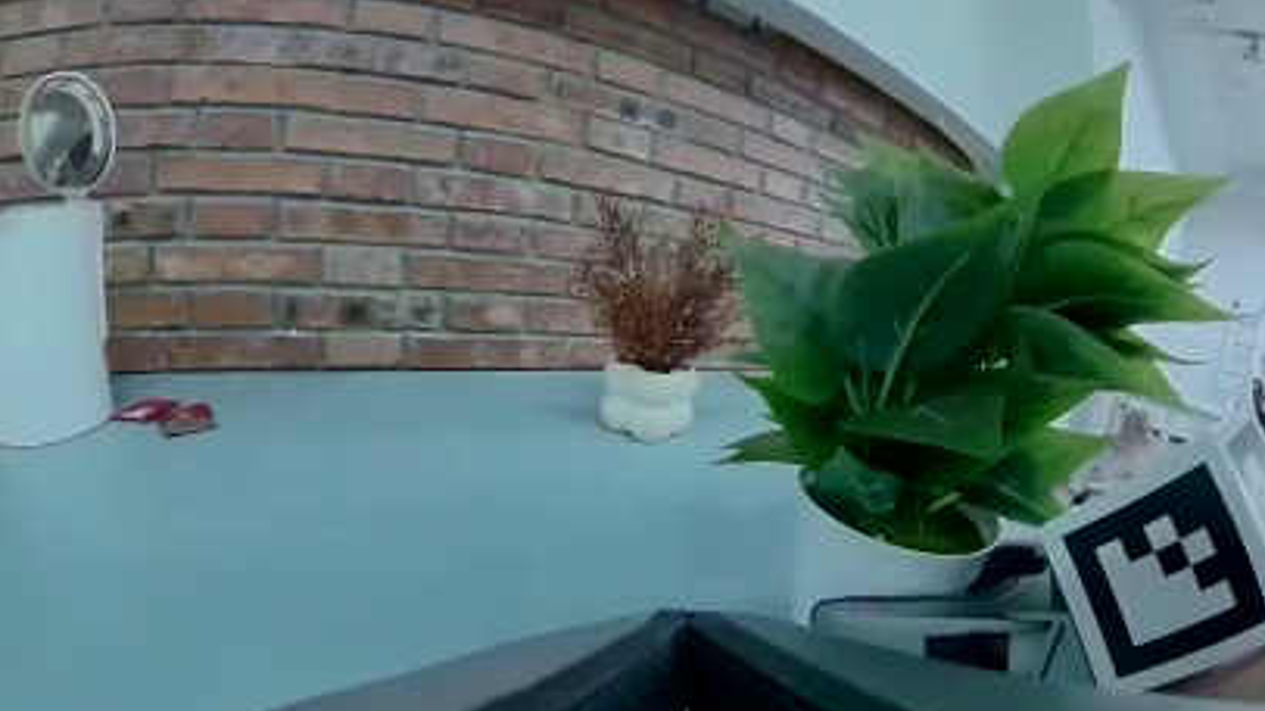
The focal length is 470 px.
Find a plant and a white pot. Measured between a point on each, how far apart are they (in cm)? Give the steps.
Plant: pixel (658, 297), depth ≈ 45.5 cm
White pot: pixel (646, 403), depth ≈ 49.2 cm
Gap across the image ≈ 10.6 cm
Depth gap = 49.2 - 45.5 = 3.7 cm
Total distance = √(gap across the image² + depth gap²) = √(10.6² + 3.7²) = 11.2 cm
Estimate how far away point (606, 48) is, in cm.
63.4
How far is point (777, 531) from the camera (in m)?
0.359
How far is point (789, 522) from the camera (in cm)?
37.6
